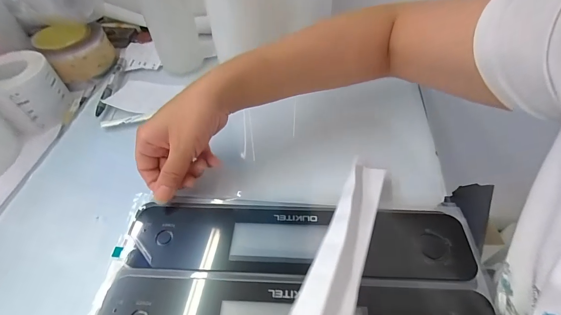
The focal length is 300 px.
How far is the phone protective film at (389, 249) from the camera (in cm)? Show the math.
Edges: (135, 236), (471, 247)
Physical span across the view ≈ 32.1 cm
Apparent span = √((471 - 135)² + (247 - 236)²) = 336 px
Depth = focal length · physical span / apparent span = 300 · 32.1 / 336 = 28.7 cm
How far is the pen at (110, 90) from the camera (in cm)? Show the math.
Edges: (124, 59), (98, 117)
Physical span across the view ≈ 9.9 cm
Apparent span = √((124 - 98)² + (117 - 59)²) = 64 px
Depth = focal length · physical span / apparent span = 300 · 9.9 / 64 = 46.4 cm
